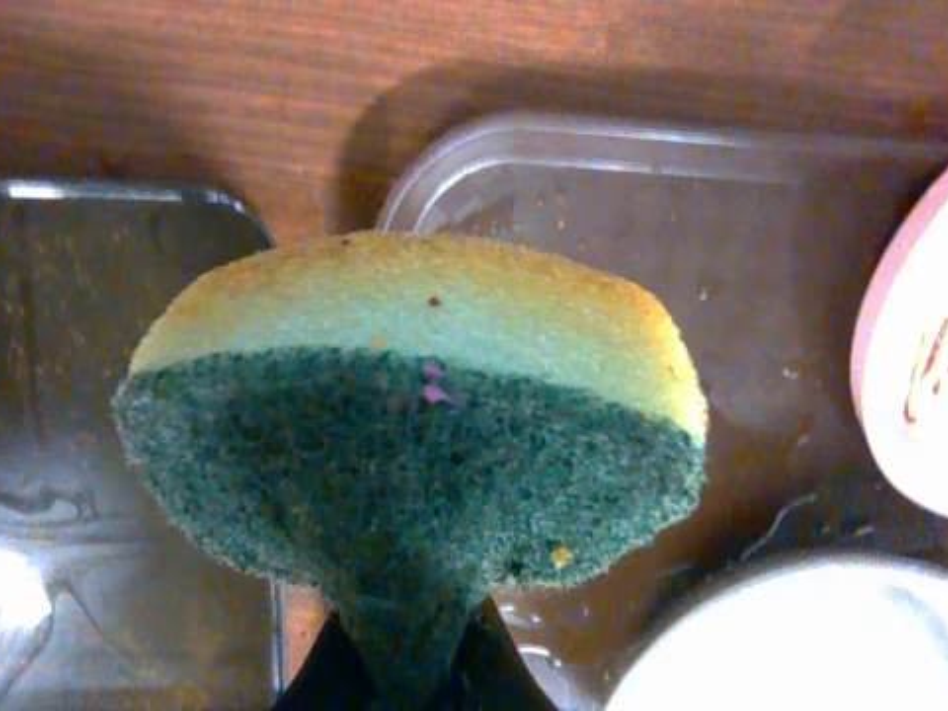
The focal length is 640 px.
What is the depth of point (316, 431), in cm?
7.0
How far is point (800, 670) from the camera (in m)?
0.31
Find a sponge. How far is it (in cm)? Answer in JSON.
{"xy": [411, 415], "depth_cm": 6.7}
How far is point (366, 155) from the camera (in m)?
0.21
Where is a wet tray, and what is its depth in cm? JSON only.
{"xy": [745, 220], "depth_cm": 23.1}
